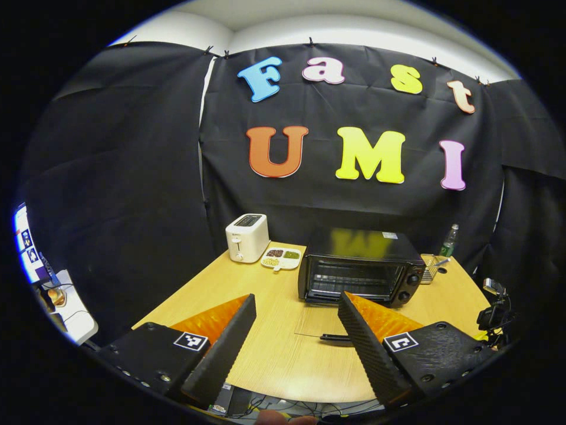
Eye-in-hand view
From where the picture was taken, the white toaster @ (246, 237) is about 0.624 m away.
Pixel (176, 227) is at a depth of 0.769 m.
The wooden table @ (209, 292) lies at roughly 0.480 m from the camera.
The estimated depth of pixel (160, 164) from the camera is 0.643 m.
